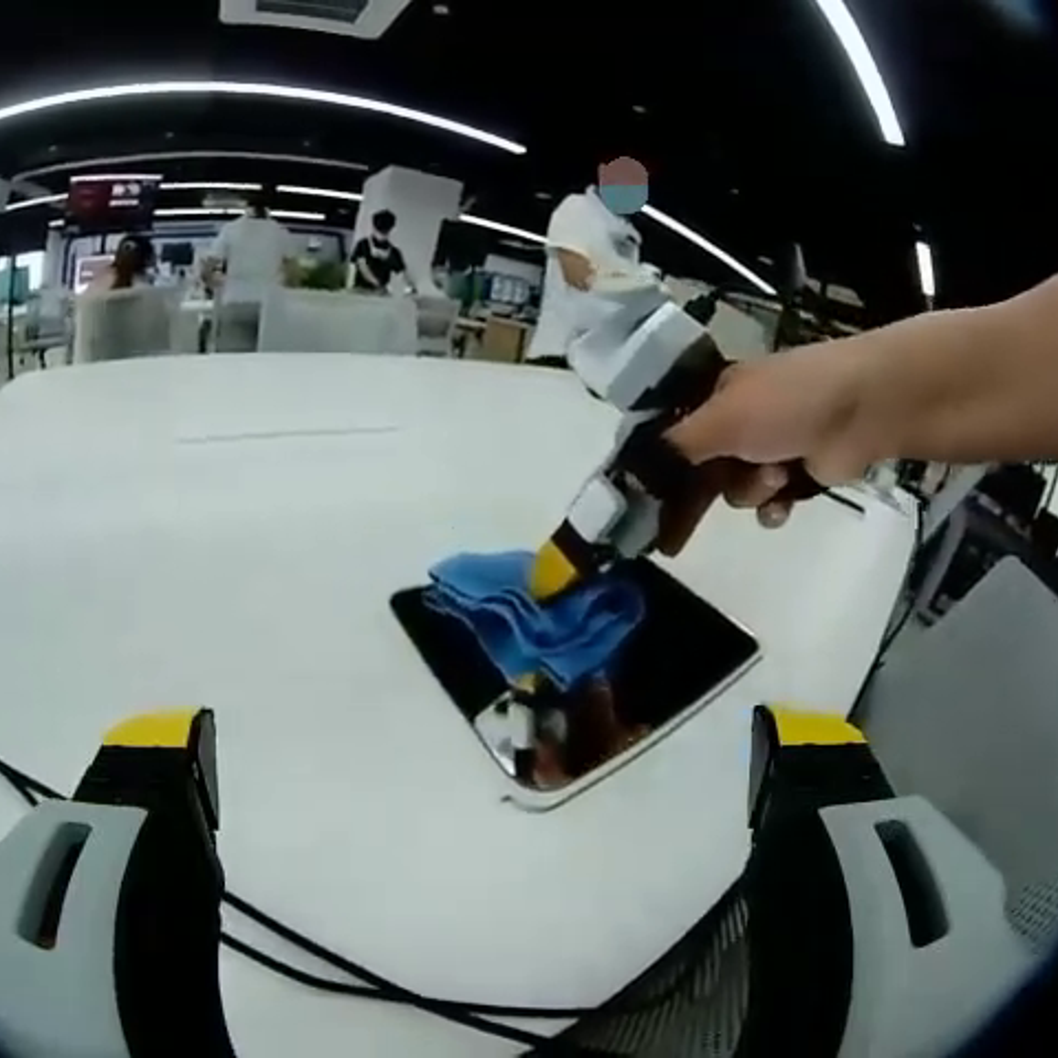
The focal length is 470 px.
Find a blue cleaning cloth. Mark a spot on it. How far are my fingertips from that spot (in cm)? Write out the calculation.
Where the fingertips would meet: at (466, 703), depth ≈ 12.4 cm
Blue cleaning cloth: at (567, 638), depth ≈ 26.2 cm
Forward = object depth − fingertip depth = 26.2 − 12.4 = 13.8 cm
Right of the fingertips ≈ 5.6 cm
Down from the fingertips ≈ 1.6 cm
Total distance = √(forward² + right² + down²) = √(13.8² + 5.6² + 1.6²) = 15.0 cm
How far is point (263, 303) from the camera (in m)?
0.98
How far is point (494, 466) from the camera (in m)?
0.56
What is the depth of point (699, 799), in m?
0.19
